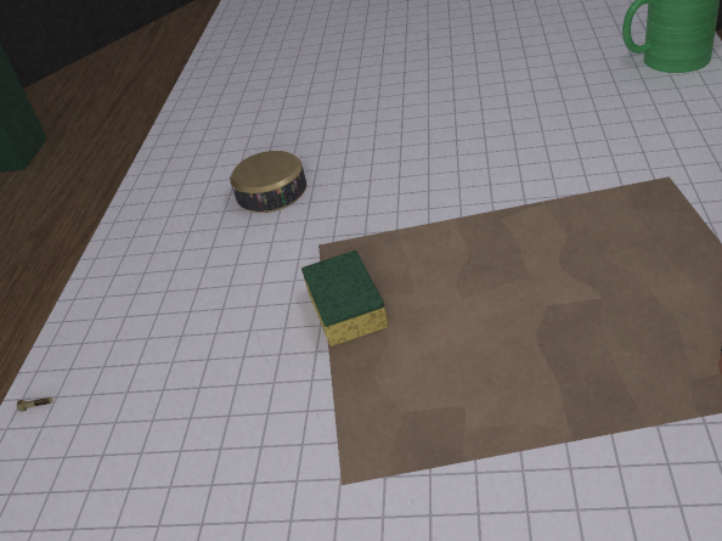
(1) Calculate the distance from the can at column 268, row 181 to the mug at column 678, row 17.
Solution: 0.53 m
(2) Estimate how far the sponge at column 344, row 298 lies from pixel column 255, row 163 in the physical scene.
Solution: 0.28 m
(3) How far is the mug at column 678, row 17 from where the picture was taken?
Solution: 0.91 m
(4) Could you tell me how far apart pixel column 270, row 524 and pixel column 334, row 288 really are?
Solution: 0.23 m
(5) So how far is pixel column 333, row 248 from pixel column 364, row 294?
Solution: 0.13 m
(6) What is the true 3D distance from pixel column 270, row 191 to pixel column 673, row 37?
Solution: 0.53 m
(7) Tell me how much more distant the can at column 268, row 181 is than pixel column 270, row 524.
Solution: 0.30 m
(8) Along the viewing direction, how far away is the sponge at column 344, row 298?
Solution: 0.68 m
